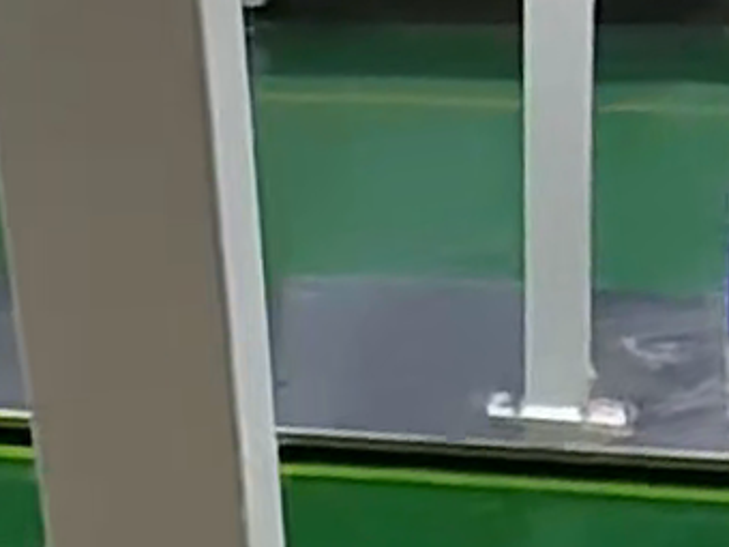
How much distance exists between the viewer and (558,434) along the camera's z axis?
0.999 m

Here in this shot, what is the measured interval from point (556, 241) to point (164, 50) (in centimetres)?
73.6

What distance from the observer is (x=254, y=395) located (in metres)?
0.272

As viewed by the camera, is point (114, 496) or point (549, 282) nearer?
point (114, 496)

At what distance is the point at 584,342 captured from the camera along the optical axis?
3.255 ft

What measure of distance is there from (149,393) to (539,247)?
2.335 feet

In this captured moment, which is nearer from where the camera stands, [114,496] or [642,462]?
[114,496]

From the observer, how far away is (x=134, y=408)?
269mm

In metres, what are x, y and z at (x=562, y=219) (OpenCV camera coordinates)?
(0.126, -0.034, 0.952)

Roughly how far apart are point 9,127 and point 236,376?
0.057 m

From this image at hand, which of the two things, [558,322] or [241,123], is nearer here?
[241,123]

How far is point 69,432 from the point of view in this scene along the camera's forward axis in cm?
27.5

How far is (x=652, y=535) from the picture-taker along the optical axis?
948mm

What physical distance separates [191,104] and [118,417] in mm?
61

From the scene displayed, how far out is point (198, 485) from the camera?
27.2 cm

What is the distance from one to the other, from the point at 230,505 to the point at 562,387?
2.435 ft

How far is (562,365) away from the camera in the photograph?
99.2 centimetres

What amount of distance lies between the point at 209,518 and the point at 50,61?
86 mm

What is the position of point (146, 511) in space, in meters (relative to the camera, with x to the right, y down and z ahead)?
(-0.039, 0.043, 0.278)

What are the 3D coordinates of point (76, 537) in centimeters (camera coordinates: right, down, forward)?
(-5.3, 4.8, 28.4)

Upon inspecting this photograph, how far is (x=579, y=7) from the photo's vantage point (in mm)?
902
